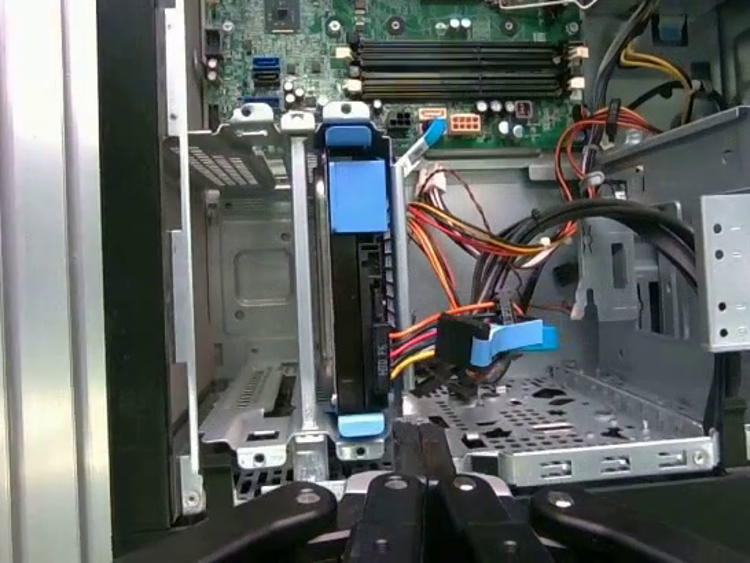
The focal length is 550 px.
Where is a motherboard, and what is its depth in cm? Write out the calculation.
Position in the image: (350, 0)
Opposite edges: (206, 27), (580, 27)
Span in pixels = 580 − 206 = 374 px
True span ≈ 24.1 cm
Depth = focal length × true span / span in pixels = 550 × 24.1 / 374 = 35.4 cm
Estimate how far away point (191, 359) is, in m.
0.183
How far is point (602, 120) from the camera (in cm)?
32.5
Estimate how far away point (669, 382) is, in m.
0.285
